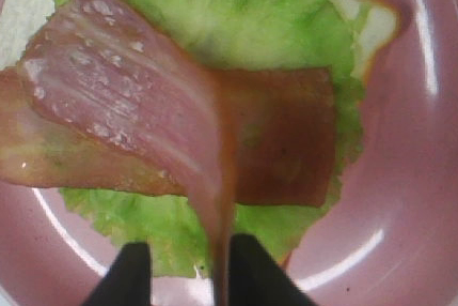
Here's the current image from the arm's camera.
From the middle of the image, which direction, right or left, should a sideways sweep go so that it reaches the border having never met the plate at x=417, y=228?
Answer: left
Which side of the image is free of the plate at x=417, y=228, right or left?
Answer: left
